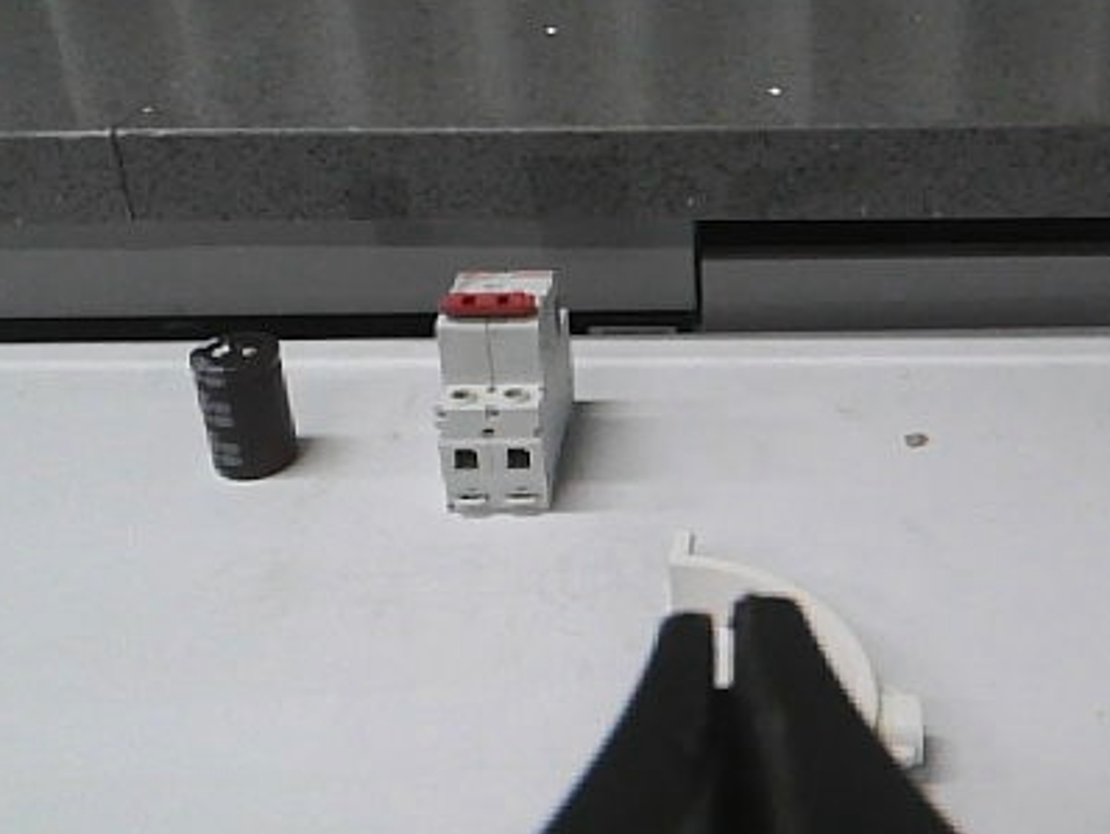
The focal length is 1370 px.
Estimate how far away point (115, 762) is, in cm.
37.2
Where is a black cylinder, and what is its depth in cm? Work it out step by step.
Pixel: (244, 411)
Edge pixels: (229, 332), (260, 477)
Size in the image = √((260 − 229)² + (477 − 332)²) = 148 px
Actual size ≈ 5.3 cm
Depth = focal length × actual size ÷ size in the image = 1370 × 5.3 ÷ 148 = 49.1 cm
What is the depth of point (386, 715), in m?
0.385
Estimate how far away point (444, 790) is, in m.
0.359
